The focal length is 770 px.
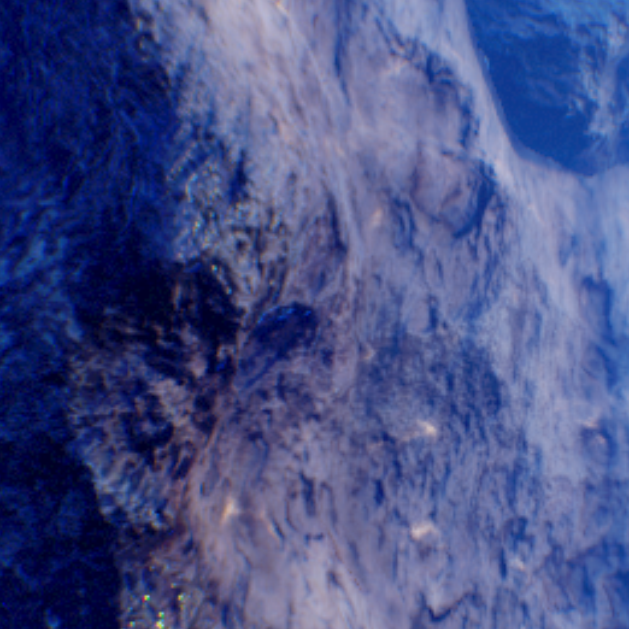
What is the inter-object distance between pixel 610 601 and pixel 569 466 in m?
1.38

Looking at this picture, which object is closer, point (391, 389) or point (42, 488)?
point (42, 488)

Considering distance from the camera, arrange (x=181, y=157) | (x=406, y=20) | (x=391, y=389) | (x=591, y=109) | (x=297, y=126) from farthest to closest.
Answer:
1. (x=591, y=109)
2. (x=406, y=20)
3. (x=391, y=389)
4. (x=297, y=126)
5. (x=181, y=157)

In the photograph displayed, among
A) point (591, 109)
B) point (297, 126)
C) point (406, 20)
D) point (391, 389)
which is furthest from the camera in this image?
point (591, 109)

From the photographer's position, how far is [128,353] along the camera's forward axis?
10.7 feet

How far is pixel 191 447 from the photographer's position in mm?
3428

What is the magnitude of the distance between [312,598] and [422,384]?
1.93 metres

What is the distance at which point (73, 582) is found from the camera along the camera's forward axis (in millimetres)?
3370

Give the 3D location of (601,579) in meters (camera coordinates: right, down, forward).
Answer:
(2.65, 2.48, 6.60)

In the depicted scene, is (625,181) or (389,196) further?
(625,181)

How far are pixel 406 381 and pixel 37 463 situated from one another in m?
2.87

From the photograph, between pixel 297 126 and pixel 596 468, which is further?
pixel 596 468

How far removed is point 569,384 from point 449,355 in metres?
1.83

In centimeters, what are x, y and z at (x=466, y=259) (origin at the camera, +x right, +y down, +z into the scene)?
(121, -42, 599)

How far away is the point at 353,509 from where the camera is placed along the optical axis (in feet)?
17.1

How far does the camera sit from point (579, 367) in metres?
7.21

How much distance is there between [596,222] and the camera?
7.85 meters

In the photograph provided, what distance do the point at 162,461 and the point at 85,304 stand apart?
68cm

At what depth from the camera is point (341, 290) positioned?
15.0 feet

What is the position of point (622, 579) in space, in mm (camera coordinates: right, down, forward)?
(2904, 2519, 6676)

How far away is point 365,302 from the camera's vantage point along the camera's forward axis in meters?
5.24

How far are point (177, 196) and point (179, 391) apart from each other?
0.78 metres

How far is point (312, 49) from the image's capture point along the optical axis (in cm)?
500
